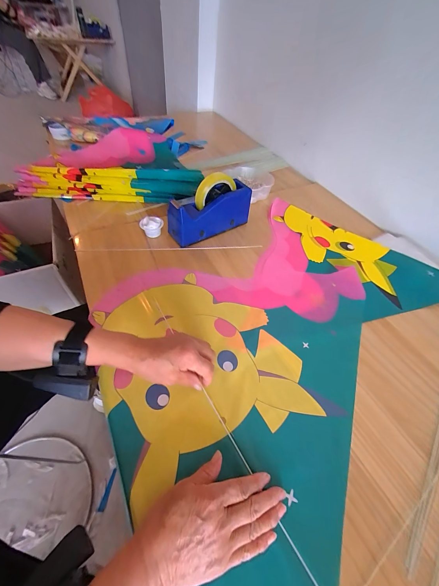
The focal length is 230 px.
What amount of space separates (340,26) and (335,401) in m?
0.658

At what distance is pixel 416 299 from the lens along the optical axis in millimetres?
534

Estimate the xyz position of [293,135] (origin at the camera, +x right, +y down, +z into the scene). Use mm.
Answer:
(337, -708, 1055)

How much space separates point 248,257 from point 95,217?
42.2 centimetres

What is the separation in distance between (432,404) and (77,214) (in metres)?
0.856

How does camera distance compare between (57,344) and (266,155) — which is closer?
(57,344)

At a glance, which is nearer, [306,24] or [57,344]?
[57,344]

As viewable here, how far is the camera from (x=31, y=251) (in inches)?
31.81

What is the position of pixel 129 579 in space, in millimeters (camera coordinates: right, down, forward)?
(-78, 251, 203)

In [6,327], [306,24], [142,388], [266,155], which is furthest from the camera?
[266,155]

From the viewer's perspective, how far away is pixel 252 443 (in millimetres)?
316

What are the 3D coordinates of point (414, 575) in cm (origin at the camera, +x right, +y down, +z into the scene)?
(21.9, 31.5, 25.7)

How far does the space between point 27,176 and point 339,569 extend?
102.5 centimetres

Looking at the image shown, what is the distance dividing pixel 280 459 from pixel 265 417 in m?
0.053

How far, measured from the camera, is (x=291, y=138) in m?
1.078

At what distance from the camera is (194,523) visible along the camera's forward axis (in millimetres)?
232

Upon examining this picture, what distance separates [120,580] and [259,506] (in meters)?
0.145

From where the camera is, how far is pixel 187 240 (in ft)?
1.785

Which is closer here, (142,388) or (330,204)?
(142,388)

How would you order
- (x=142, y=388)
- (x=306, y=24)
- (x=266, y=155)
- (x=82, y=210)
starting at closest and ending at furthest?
(x=142, y=388)
(x=306, y=24)
(x=82, y=210)
(x=266, y=155)

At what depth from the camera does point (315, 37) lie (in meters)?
0.486

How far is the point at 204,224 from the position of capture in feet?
1.780

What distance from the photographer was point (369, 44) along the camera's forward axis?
480 millimetres
